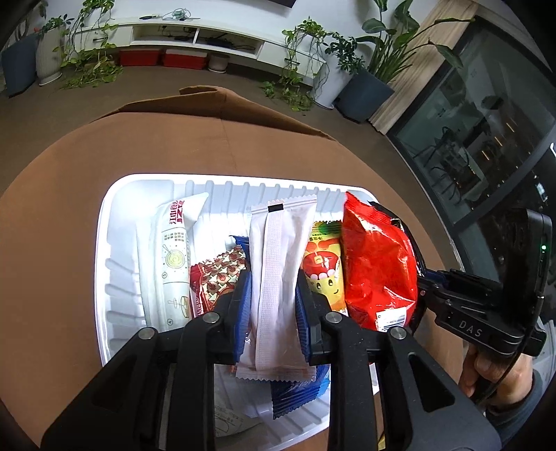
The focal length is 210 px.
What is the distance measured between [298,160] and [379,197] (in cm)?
14.1

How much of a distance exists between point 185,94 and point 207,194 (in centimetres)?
17.3

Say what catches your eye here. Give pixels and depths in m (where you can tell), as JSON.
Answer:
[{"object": "white packet", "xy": [278, 278], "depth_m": 0.109}, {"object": "puffy red bag", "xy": [379, 264], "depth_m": 0.125}, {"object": "brown tablecloth", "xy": [70, 167]}, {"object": "blue packet", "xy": [295, 392], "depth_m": 0.093}, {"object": "white tray", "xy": [115, 243]}, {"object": "red patterned packet", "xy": [215, 281], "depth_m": 0.124}]

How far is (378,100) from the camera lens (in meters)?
1.59

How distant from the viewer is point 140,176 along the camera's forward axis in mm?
127

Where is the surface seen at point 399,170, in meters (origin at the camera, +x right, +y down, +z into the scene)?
(1.228, -0.491, 1.746)

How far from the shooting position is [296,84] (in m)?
1.46

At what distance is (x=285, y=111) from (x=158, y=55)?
1.10 metres

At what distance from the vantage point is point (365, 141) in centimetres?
170.2

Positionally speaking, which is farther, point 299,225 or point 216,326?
point 299,225

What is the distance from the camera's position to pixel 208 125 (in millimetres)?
232

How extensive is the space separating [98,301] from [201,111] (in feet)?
0.76

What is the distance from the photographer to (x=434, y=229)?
1499 millimetres

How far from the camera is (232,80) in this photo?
1366 millimetres

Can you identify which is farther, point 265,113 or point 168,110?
point 265,113

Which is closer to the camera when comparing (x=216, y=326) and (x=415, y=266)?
(x=216, y=326)

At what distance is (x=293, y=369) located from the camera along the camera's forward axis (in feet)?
0.29

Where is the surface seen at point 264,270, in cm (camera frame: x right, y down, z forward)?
(-0.3, 2.5, 11.1)
